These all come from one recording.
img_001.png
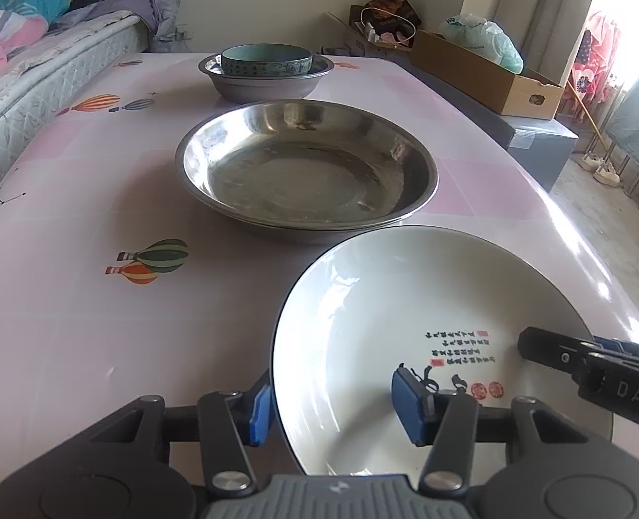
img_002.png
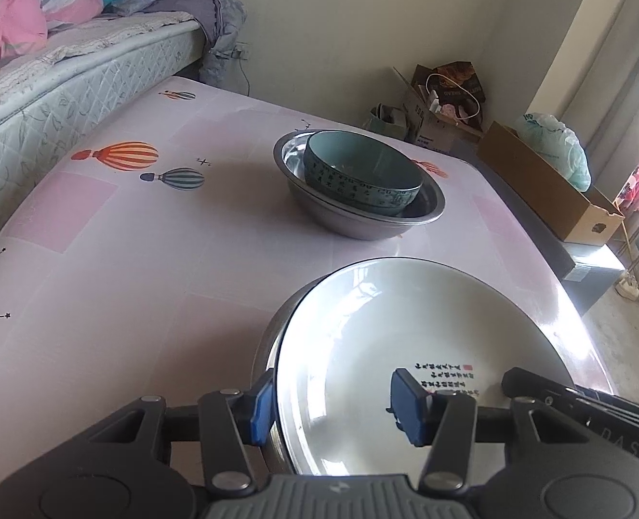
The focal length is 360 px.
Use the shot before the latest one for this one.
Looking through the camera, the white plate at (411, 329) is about 7.5 inches away.
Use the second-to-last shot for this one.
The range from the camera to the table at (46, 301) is 7.1 inches.
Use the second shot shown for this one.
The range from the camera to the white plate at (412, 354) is 7.4 inches.
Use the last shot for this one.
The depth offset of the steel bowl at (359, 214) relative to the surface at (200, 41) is -40.9 inches.
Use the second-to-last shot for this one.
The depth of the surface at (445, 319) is 7.7 inches.
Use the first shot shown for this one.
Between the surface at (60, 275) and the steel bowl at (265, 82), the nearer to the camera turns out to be the surface at (60, 275).
